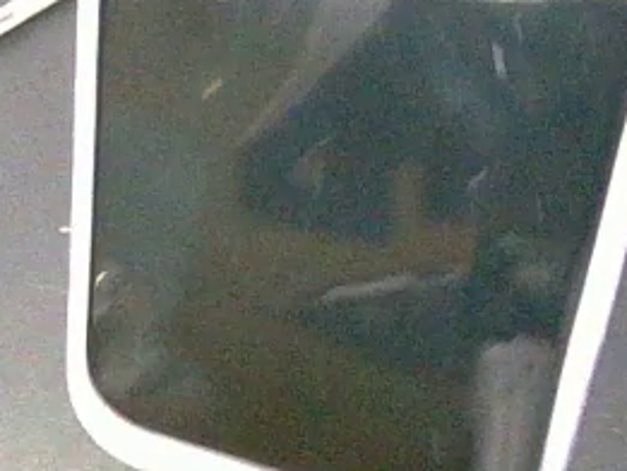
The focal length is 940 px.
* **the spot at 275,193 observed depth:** 13 centimetres.
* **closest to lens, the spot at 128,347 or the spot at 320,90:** The spot at 320,90.
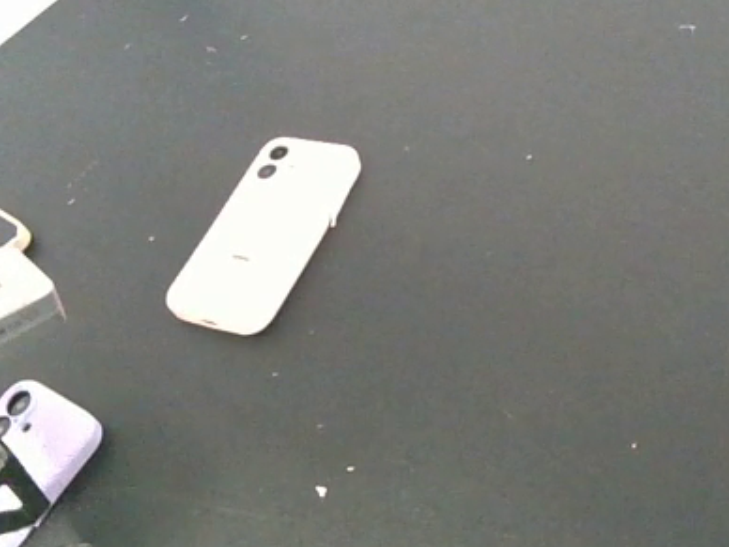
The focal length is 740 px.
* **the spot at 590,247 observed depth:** 41 centimetres.
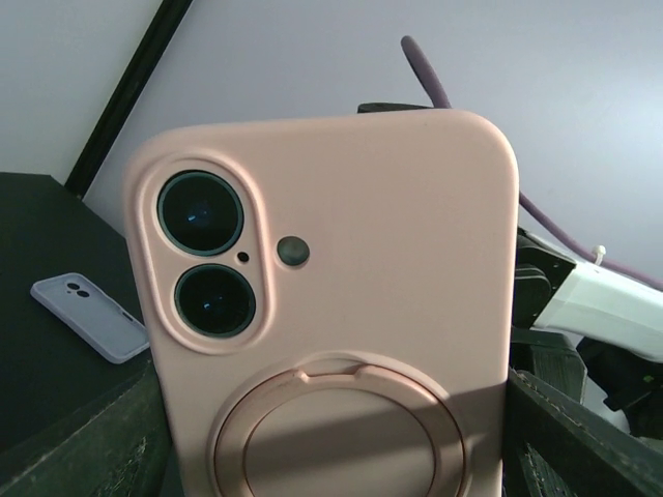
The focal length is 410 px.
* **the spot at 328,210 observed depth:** 8 centimetres.
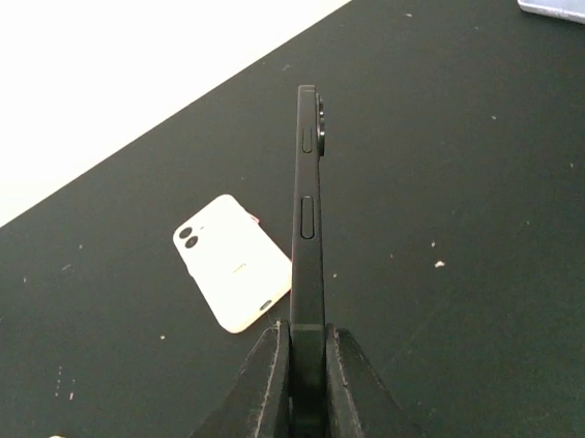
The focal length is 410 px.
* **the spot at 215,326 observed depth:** 34 centimetres.
